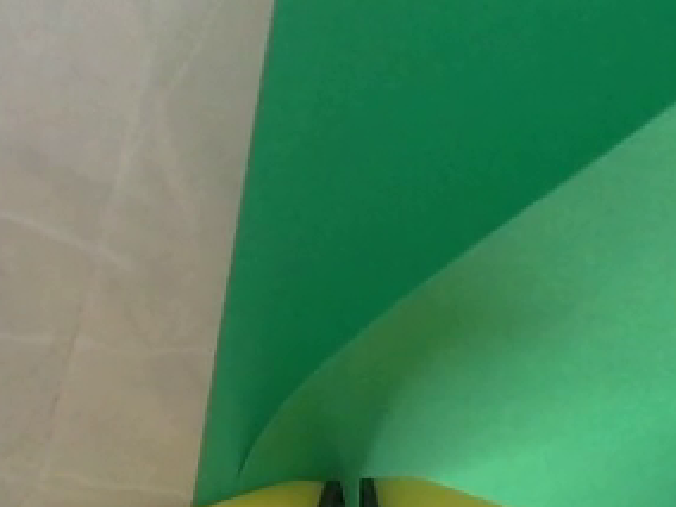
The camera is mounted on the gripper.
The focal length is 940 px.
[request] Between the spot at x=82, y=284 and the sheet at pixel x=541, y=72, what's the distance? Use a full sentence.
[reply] The sheet at pixel x=541, y=72 lies at a distance from the spot at x=82, y=284 of about 4.8 centimetres.
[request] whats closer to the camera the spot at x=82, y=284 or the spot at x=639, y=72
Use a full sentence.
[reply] Of the spot at x=82, y=284 and the spot at x=639, y=72, the lower depth value goes to the spot at x=82, y=284.
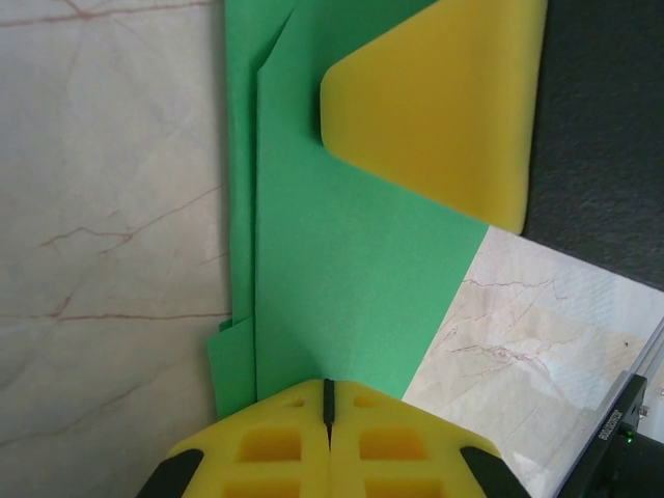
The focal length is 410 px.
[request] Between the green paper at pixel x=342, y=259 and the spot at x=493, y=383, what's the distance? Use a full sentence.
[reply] The spot at x=493, y=383 lies at a distance from the green paper at pixel x=342, y=259 of about 11.2 centimetres.
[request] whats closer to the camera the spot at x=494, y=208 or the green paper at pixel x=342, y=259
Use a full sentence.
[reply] Of the spot at x=494, y=208 and the green paper at pixel x=342, y=259, the lower depth value goes to the spot at x=494, y=208.
